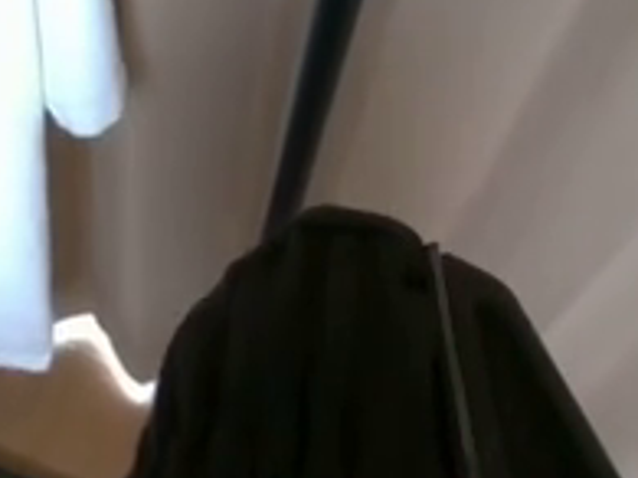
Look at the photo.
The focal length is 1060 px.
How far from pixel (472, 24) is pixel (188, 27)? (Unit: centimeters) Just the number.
23.0
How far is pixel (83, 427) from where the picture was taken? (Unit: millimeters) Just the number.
1308
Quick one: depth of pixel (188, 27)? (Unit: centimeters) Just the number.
81.2
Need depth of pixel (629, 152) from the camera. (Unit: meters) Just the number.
0.740
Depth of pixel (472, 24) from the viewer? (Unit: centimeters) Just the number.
69.5
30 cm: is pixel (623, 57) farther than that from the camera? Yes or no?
yes
